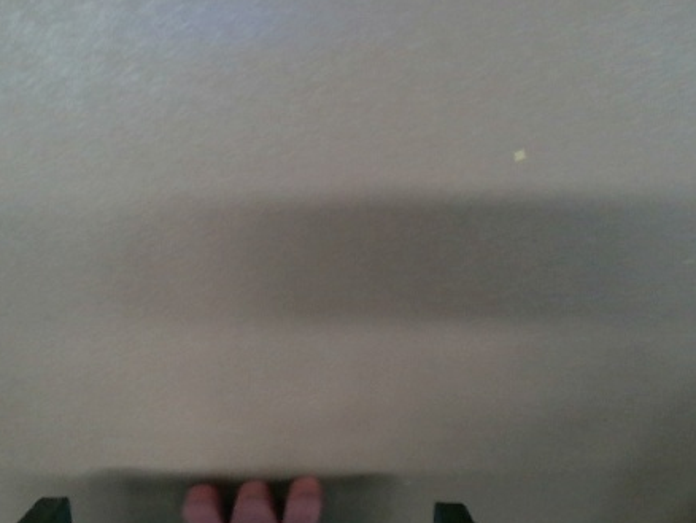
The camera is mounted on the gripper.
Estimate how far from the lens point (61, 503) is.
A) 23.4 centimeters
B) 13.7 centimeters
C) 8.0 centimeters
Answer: B) 13.7 centimeters
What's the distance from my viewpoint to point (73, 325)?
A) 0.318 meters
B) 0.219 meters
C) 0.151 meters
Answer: C) 0.151 meters
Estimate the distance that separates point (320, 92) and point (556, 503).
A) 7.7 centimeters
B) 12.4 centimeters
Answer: B) 12.4 centimeters
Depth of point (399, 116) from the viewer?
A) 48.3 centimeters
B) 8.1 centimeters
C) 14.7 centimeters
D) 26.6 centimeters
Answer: C) 14.7 centimeters
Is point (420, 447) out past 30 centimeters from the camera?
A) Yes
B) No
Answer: B) No
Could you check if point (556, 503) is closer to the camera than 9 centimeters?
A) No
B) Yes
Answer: A) No
